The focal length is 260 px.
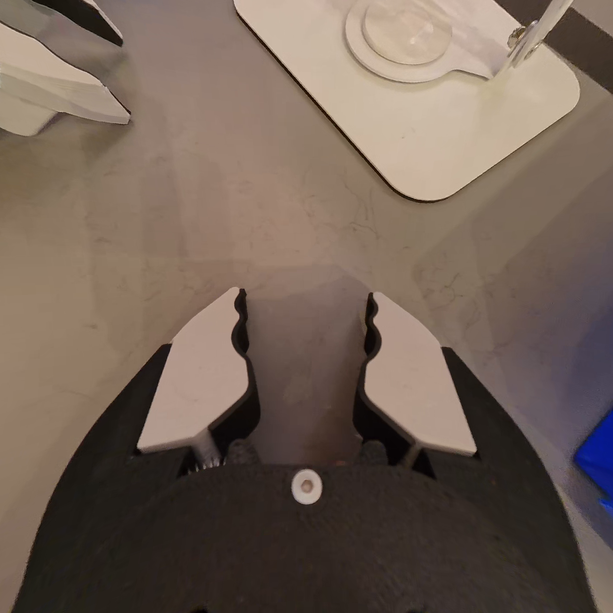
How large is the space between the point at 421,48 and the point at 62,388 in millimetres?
301

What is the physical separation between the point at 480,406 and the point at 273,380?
3.71 inches

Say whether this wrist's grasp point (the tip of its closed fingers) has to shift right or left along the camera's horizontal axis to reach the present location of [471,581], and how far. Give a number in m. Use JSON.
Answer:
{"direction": "right", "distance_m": 0.025}

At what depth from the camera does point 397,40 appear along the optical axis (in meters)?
0.175

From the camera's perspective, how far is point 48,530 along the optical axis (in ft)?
0.155

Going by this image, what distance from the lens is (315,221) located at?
0.517 ft

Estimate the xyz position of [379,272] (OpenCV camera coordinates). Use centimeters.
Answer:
(4.3, -2.0, 15.2)

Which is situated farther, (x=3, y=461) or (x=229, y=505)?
(x=3, y=461)

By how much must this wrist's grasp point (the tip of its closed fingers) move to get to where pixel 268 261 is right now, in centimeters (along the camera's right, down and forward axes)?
(-2.3, -1.9, 0.6)

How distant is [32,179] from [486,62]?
0.306 metres

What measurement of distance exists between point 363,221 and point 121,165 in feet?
0.509

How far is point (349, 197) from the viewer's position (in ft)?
0.531

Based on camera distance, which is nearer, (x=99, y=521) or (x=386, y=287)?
(x=99, y=521)

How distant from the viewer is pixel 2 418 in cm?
12.8

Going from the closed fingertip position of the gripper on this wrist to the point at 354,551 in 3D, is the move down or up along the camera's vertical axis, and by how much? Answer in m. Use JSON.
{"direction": "down", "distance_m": 0.048}

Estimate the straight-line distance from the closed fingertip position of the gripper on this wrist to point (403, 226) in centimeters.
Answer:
7.4

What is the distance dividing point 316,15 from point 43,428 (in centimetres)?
31.2

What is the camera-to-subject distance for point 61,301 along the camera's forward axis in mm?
141

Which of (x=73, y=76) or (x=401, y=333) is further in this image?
(x=73, y=76)

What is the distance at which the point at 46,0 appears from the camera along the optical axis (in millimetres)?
146

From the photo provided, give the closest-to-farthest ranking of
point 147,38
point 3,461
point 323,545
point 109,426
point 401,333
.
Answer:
point 323,545 → point 109,426 → point 401,333 → point 3,461 → point 147,38

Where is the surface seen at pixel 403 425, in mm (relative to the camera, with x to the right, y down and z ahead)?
(25, 30, 65)

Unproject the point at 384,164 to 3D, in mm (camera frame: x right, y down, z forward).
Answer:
(50, -90, 164)

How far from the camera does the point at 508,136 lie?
6.75 inches

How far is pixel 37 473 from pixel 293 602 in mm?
158

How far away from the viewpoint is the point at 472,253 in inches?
6.16

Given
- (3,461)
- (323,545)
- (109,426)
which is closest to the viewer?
(323,545)
